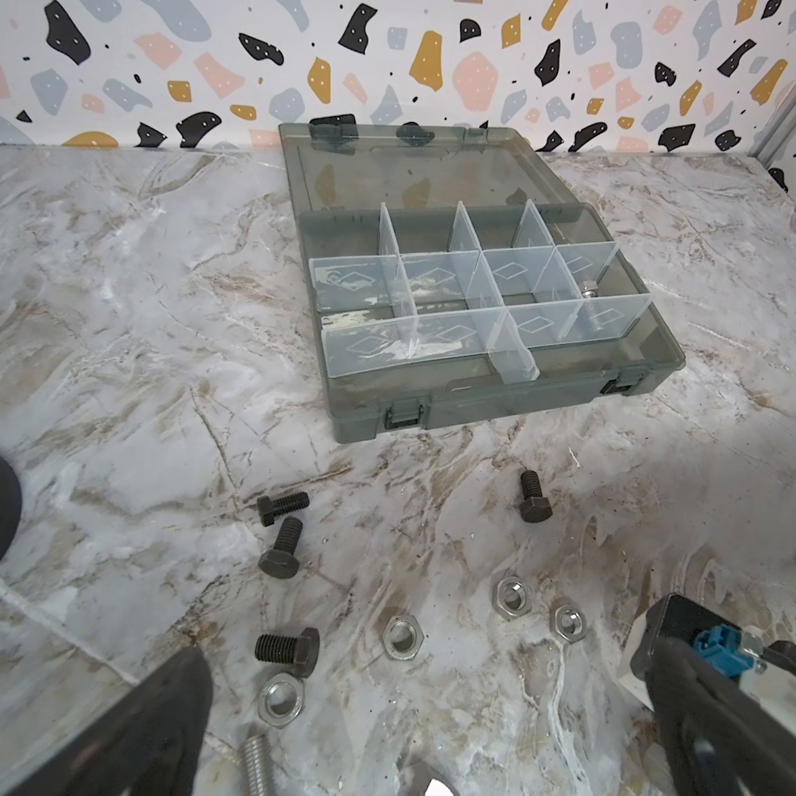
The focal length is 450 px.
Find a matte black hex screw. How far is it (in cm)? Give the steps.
Position in the image: (292, 651)
Edges: (255, 652), (318, 652)
Apparent size = 318 - 255 = 63 px
Actual size ~ 3.6 cm
Depth = focal length * actual size / apparent size = 450 * 3.6 / 63 = 25.7 cm
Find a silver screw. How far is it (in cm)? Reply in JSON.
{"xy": [257, 744], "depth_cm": 23.8}
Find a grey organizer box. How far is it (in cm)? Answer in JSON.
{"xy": [495, 355], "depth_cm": 38.5}
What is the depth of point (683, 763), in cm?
8.3
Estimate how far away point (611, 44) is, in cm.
53.8
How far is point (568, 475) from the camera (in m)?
0.357
